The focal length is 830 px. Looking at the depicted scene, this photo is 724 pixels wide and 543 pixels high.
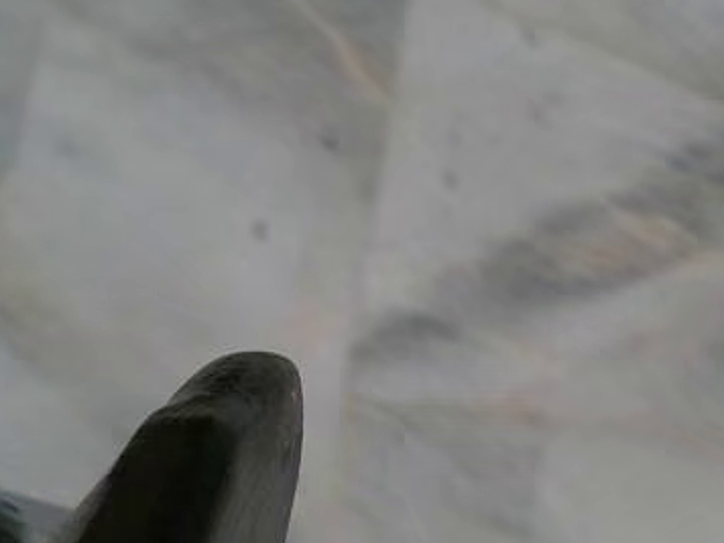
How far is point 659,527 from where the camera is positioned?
1.961 feet

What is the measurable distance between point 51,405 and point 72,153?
22.1 cm

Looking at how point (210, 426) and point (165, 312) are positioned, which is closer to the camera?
point (210, 426)

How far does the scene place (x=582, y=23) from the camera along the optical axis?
0.681 m

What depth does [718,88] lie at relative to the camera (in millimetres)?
660

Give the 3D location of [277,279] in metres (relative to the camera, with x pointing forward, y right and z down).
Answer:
(0.668, -0.068, 0.007)

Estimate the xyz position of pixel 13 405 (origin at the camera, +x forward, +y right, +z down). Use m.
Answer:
(0.691, -0.289, 0.112)

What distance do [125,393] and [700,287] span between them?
0.466 meters

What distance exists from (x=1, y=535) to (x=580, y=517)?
42.0 cm

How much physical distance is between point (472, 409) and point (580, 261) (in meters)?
0.144

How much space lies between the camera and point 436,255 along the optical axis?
0.655 metres

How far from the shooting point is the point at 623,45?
673 millimetres

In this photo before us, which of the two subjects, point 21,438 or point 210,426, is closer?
point 210,426

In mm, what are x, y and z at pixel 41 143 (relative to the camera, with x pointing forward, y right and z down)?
(756, -286, -113)

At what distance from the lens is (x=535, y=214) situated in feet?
2.138

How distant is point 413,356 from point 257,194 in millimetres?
186

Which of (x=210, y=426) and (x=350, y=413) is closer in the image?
(x=210, y=426)

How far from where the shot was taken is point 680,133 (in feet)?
2.146

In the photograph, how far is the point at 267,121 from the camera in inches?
27.35

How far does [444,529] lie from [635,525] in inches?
5.68

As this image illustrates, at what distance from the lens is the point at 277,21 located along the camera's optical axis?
2.330ft
